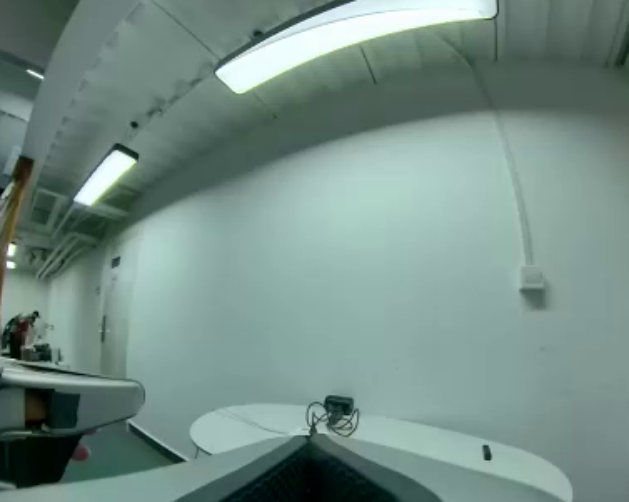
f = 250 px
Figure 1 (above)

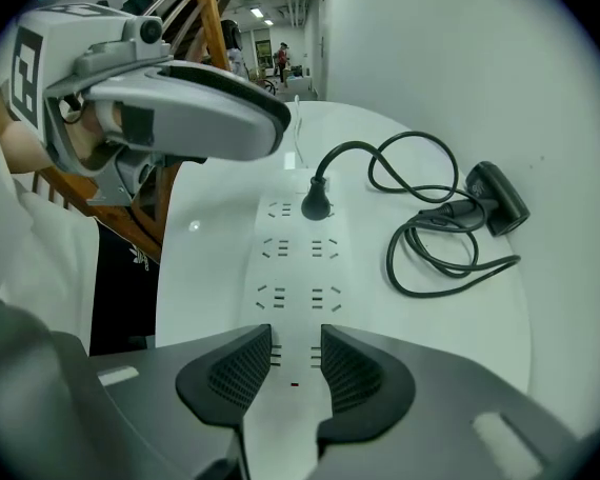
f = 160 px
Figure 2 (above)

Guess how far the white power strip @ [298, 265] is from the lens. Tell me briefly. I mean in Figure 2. The white power strip @ [298, 265] sits about 0.4 feet away.
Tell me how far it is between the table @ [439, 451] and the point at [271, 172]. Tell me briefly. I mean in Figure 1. It's about 5.4 feet.
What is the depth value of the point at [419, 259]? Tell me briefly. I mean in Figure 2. Its depth is about 0.5 feet.
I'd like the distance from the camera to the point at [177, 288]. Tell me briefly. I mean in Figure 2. Around 0.5 feet.
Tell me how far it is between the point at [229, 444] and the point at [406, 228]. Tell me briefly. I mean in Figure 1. Roughly 3.5 feet in a straight line.
